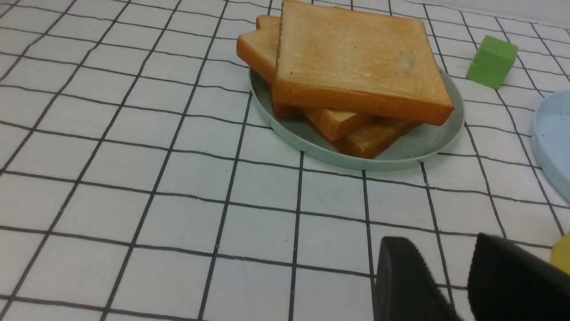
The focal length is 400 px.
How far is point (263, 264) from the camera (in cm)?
24.0
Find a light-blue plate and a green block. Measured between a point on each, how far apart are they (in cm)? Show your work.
Light-blue plate: at (554, 137), depth ≈ 36.3 cm
Green block: at (492, 62), depth ≈ 39.3 cm
Offset across the image ≈ 8.6 cm
Depth offset = 39.3 - 36.3 = 3.0 cm
Total distance = √(offset across the image² + depth offset²) = √(8.6² + 3.0²) = 9.1 cm
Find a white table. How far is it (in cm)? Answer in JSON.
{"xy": [191, 232], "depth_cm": 24.7}
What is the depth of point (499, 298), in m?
0.101
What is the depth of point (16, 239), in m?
0.228
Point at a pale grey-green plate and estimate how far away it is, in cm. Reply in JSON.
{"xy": [409, 158], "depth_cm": 30.1}
